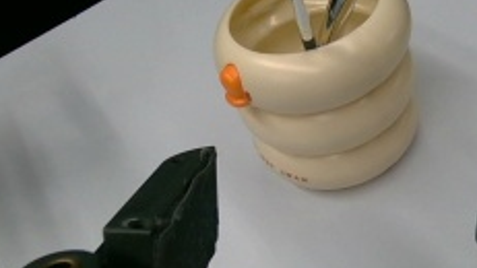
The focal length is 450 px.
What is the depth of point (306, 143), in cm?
22.9
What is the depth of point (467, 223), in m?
0.234
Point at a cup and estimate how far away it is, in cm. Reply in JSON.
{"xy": [323, 99], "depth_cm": 20.4}
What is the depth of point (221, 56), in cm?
22.2
